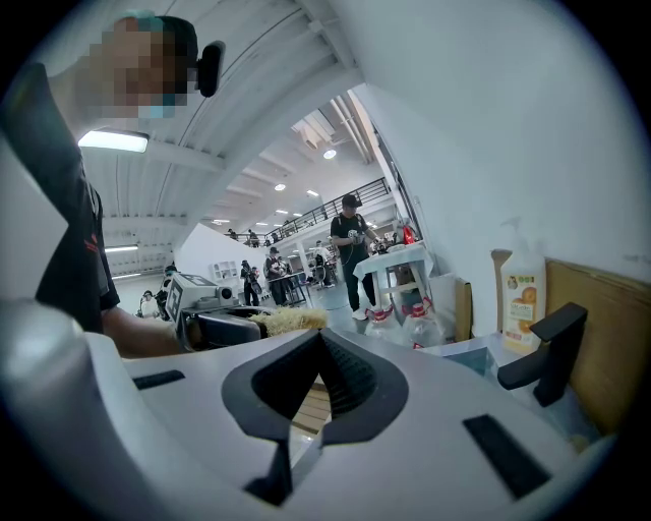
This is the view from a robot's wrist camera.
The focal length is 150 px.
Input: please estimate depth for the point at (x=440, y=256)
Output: The point at (x=440, y=256) sits 1.30 m from the camera.
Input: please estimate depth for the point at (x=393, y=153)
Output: The point at (x=393, y=153) sits 1.87 m from the camera.
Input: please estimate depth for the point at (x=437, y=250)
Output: The point at (x=437, y=250) sits 1.36 m from the camera.
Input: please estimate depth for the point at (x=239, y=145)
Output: The point at (x=239, y=145) sits 1.62 m from the camera.
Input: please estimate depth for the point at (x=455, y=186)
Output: The point at (x=455, y=186) sits 0.60 m from the camera.
